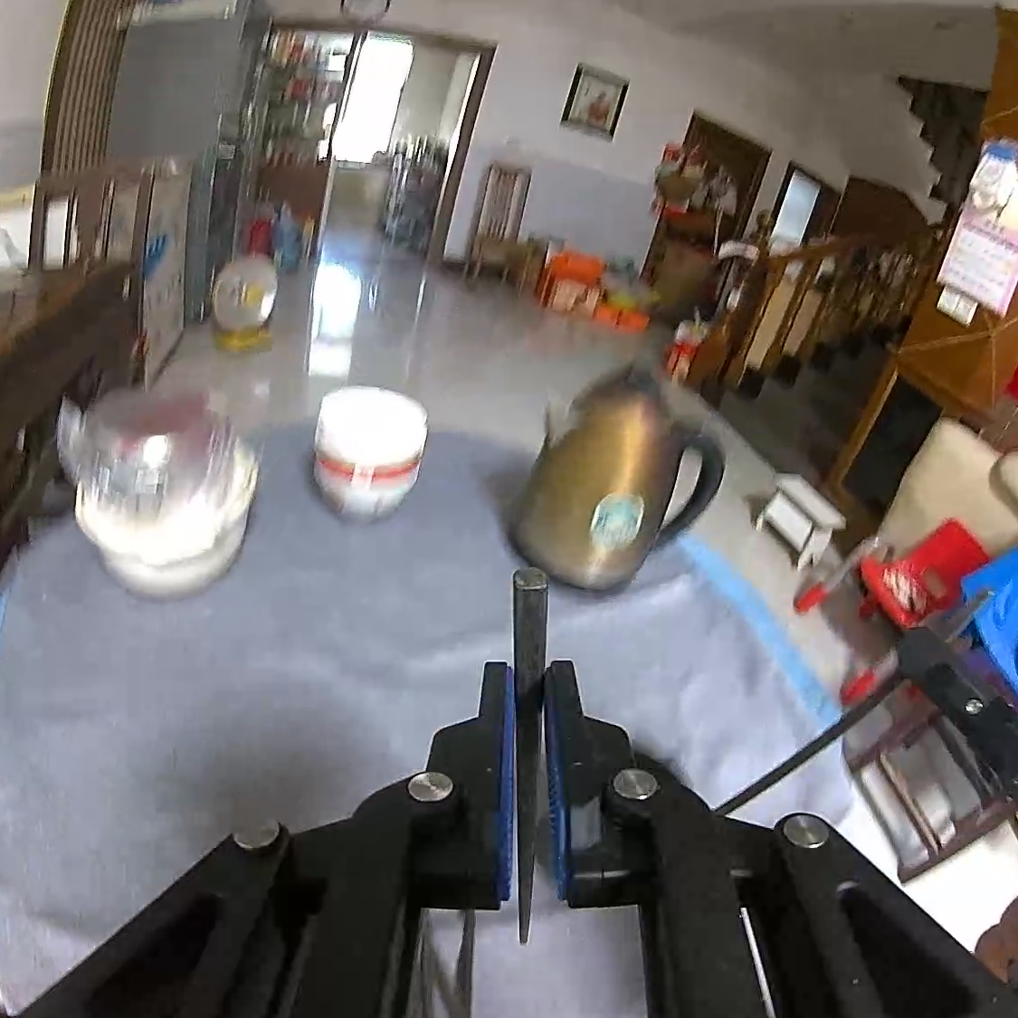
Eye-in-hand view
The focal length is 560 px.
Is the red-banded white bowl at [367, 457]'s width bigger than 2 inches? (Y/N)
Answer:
Y
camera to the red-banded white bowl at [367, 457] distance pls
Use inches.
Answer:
20.9 inches.
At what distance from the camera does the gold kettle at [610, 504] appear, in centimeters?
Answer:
Looks like 52.8 centimeters.
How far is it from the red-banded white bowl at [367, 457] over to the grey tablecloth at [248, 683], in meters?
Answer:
0.246 meters or so.
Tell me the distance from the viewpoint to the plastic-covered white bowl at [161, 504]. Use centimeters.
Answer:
37.9 centimeters from the camera.
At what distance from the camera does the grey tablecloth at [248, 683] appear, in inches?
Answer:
Looks like 15.9 inches.
